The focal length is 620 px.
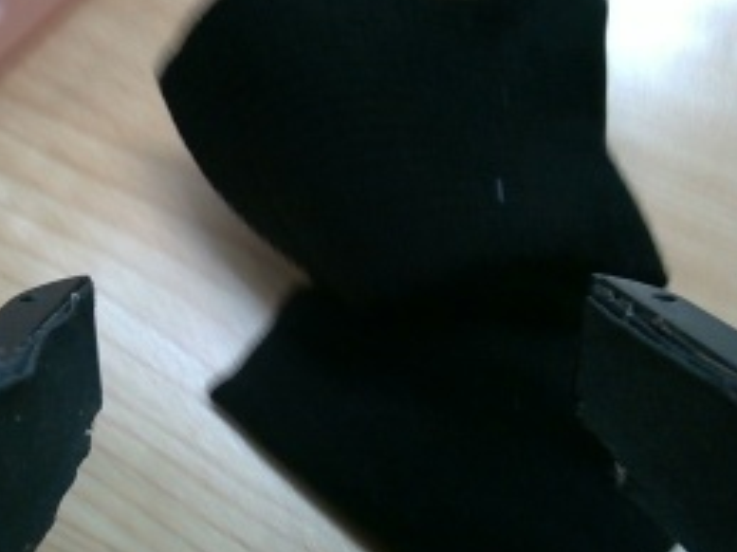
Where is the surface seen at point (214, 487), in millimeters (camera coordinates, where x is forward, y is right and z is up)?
(129, -33, -46)

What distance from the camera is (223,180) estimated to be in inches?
5.44

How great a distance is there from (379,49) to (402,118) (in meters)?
0.016

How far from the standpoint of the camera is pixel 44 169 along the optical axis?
0.158 meters

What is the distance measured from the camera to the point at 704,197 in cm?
18.2

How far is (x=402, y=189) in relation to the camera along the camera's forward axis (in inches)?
5.19

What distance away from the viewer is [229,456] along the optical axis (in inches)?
5.23

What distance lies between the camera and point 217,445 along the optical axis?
134 mm

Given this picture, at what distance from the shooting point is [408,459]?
5.42 inches

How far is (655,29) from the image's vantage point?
211mm

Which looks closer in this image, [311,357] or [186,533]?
[186,533]

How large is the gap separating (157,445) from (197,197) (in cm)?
6.6

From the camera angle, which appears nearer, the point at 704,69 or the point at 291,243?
the point at 291,243

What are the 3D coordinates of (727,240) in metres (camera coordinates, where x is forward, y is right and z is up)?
(0.176, 0.093, 0.009)

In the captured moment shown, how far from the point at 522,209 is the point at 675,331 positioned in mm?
64

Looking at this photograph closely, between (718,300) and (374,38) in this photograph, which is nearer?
(374,38)

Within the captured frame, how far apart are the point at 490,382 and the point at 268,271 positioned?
0.194ft

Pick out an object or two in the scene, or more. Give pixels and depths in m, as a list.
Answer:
- folded black sock [422,217]: 0.133 m
